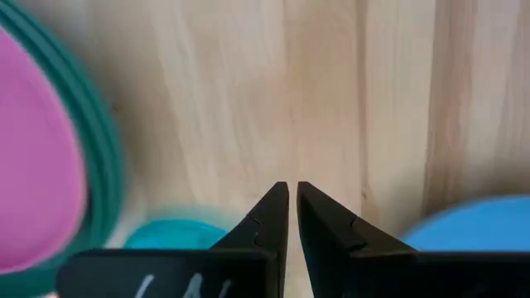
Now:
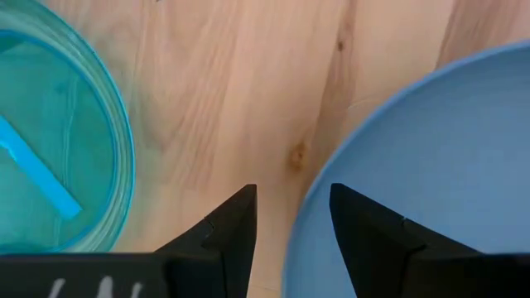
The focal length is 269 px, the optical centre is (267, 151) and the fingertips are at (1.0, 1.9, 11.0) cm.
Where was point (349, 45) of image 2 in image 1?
[369, 195]
